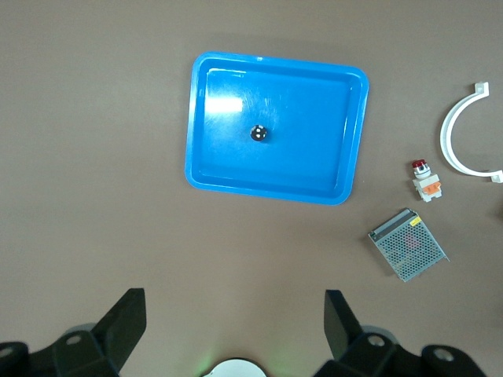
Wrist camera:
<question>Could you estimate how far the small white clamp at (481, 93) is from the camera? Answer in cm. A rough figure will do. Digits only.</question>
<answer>56</answer>
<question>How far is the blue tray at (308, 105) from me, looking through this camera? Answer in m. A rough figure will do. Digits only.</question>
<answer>0.60</answer>
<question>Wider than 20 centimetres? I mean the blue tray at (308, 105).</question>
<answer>yes</answer>
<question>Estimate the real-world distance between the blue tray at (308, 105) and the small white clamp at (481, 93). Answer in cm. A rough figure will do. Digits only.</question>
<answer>32</answer>
